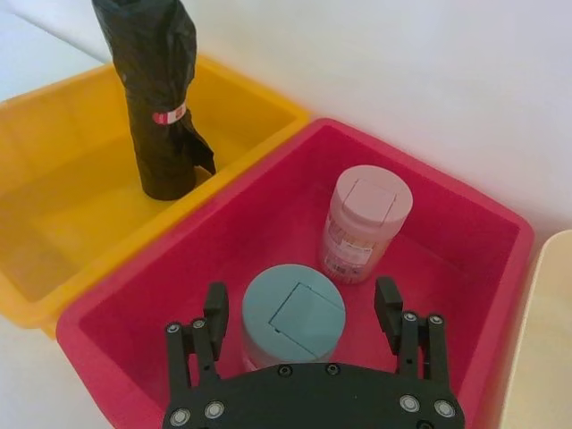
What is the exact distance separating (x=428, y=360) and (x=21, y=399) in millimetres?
227

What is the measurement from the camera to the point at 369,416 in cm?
9.7

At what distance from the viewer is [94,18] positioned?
41.7cm

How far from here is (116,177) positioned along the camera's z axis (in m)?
0.32

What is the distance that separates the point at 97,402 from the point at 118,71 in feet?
0.61

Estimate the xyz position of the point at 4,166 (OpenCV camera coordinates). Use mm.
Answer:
(-228, -39, 280)

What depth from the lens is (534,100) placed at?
0.719 ft

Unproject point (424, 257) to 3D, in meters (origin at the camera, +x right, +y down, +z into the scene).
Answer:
(0.114, 0.036, 0.292)

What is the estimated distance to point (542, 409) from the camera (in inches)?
8.98

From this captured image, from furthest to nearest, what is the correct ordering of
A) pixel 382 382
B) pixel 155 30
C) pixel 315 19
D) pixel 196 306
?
pixel 315 19
pixel 196 306
pixel 155 30
pixel 382 382

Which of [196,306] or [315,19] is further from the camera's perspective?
[315,19]

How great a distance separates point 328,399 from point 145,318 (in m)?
0.14

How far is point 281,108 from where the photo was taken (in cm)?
30.3

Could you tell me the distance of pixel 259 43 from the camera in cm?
31.6

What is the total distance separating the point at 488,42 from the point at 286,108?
0.15 metres

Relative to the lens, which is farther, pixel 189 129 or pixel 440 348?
pixel 189 129

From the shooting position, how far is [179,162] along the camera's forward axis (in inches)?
10.81

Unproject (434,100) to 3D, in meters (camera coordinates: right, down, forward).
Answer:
(0.109, -0.084, 0.258)

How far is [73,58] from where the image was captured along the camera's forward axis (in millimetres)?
439

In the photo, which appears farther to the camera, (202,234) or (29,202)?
(29,202)

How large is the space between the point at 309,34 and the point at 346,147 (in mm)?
97

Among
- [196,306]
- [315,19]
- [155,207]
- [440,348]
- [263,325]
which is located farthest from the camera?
[155,207]

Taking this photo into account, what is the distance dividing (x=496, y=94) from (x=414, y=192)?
0.284ft
